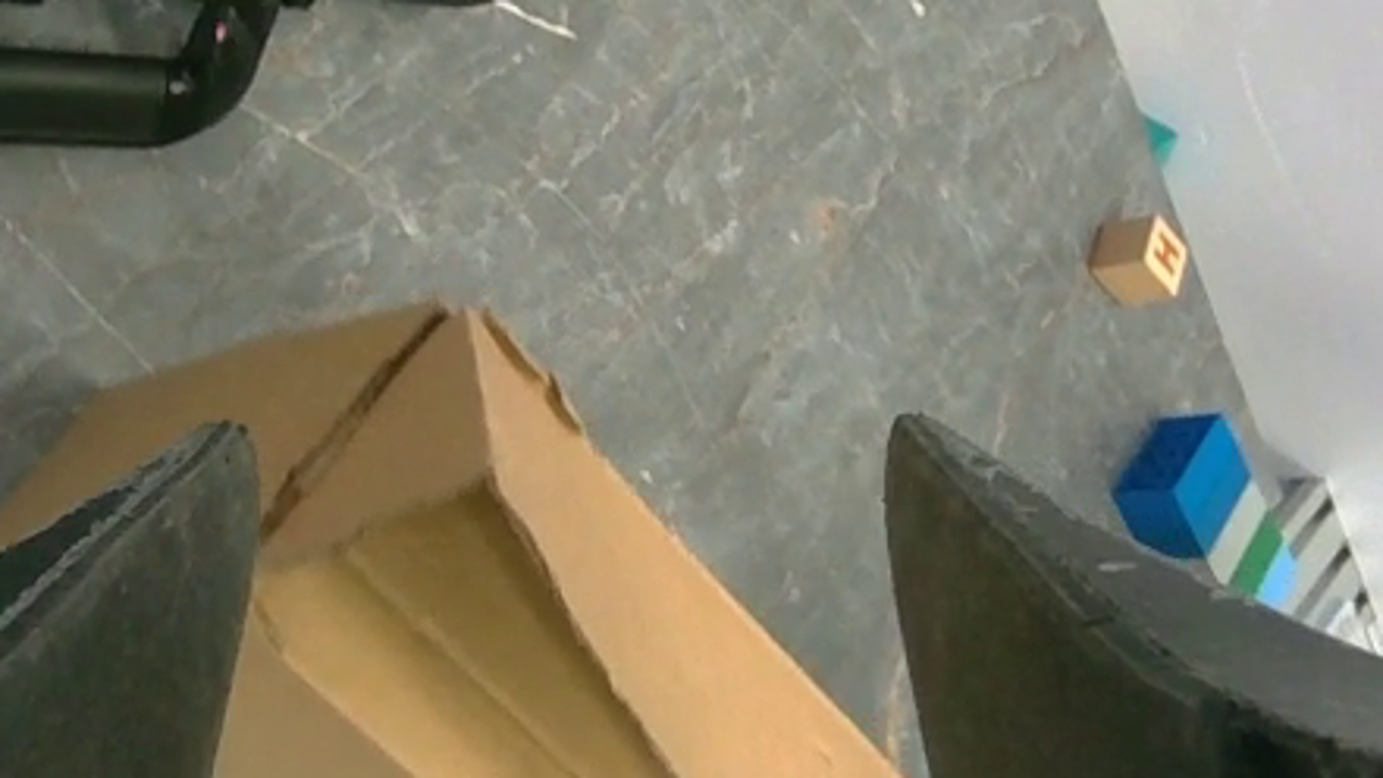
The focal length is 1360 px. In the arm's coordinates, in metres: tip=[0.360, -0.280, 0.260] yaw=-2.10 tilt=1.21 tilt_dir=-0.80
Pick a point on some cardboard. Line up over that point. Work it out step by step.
Cardboard: at (537, 754)
Where the gripper would land: (396, 474)
Offset right in the image ≈ 0.033 m
Offset up in the image ≈ -0.039 m
Image right, in the arm's axes = (cos(yaw), sin(yaw)) = (cos(-2.10), sin(-2.10)) = (-0.505, -0.863)
Image up, in the arm's axes = (-sin(yaw), cos(yaw)) = (0.863, -0.505)
Move = offset right · image right + offset up · image up = 0.033 · (-0.505, -0.863) + (-0.039) · (0.863, -0.505) = (-0.050, -0.009) m
New position = tip + move = (0.360, -0.280) + (-0.050, -0.009) = (0.310, -0.289) m
Distance to move = √((-0.050)² + (-0.009)²) = 0.051 m
Already lined up (within 0.02 m)? 0.051 ≥ 0.02, so no
